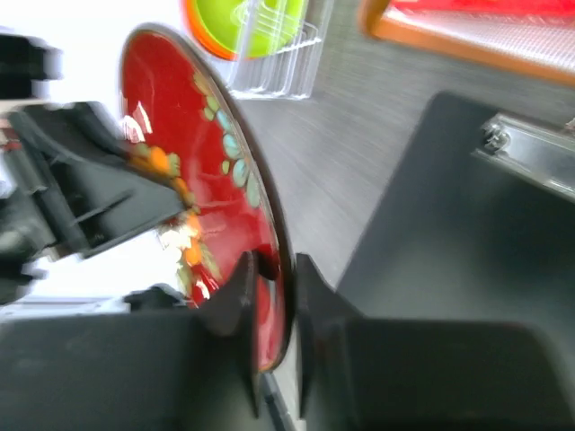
**distance from camera to pixel column 534, row 232?**
195 millimetres

**Between pixel column 436, row 157 and pixel column 38, row 191, which is at greater depth?**
pixel column 436, row 157

**Depth to pixel column 307, row 283, please.**
103 millimetres

**Give me the range from the camera to pixel column 263, row 259.**
130 millimetres

**Checking: how far is pixel column 140, row 169 from my camera right now?**
213 millimetres

